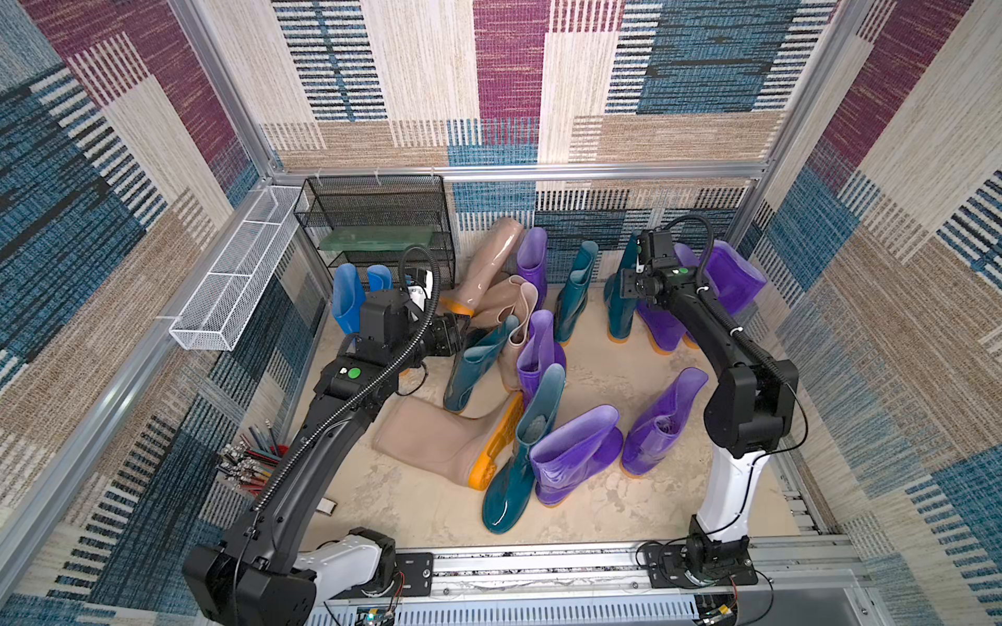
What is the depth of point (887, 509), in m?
0.70
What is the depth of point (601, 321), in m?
1.14
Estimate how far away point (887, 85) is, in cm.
67.7
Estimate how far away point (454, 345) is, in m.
0.64
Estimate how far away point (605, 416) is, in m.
0.69
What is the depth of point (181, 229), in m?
0.70
